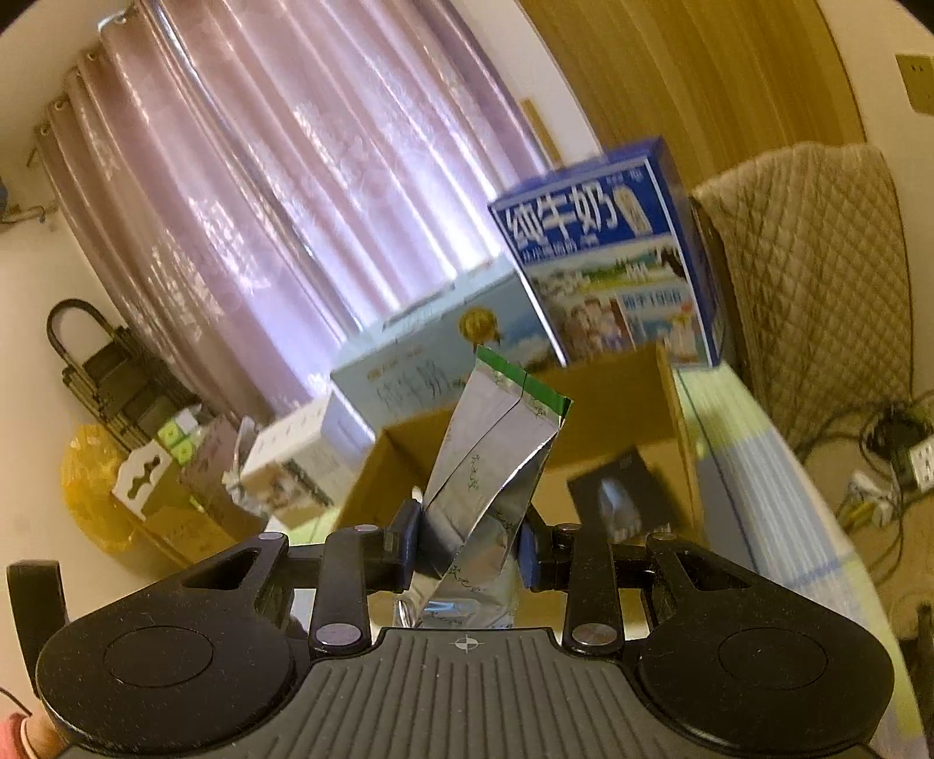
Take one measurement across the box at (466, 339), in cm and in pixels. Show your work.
Real span ≈ 27.2 cm
Edge pixels: (346, 396), (539, 306)
Span in pixels = √((539 - 346)² + (396 - 306)²) = 213 px
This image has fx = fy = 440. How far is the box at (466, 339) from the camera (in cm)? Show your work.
Distance = focal length · real span / span in pixels = 440 · 27.2 / 213 = 56.2 cm
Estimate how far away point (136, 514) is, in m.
1.171
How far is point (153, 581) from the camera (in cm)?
136.5
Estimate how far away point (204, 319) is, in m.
1.551
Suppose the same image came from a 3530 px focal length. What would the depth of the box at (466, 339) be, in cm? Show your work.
Distance = focal length · real span / span in pixels = 3530 · 27.2 / 213 = 450.8 cm
